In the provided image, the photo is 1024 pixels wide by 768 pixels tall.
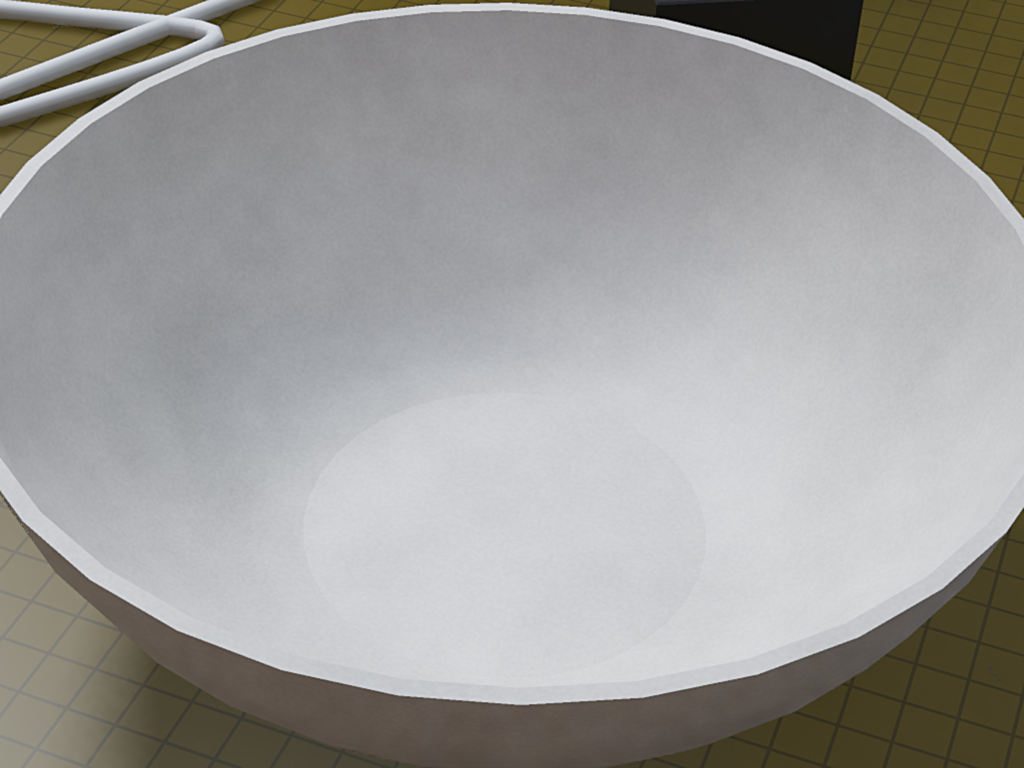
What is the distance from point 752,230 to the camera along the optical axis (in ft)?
1.308

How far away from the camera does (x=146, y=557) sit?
1.107 ft

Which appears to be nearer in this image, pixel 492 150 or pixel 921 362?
pixel 921 362

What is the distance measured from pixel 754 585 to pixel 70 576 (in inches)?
5.24

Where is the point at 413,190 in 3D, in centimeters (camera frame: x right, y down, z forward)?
(-2.1, -4.2, 41.0)

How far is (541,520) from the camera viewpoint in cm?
37.1

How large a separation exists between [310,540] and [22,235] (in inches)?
3.10

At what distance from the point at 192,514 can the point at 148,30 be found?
0.196m

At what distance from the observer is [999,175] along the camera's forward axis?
475mm

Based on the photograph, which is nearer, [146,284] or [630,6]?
[146,284]

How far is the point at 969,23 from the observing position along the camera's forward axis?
1.748 ft

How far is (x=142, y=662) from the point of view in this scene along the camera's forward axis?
0.346 meters

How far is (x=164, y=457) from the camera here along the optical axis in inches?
14.30

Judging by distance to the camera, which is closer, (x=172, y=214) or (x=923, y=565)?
(x=923, y=565)

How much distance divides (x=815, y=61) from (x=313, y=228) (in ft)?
0.435

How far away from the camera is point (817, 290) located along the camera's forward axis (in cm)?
38.8

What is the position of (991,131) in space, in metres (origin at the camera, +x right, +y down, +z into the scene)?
(0.124, -0.065, 0.490)

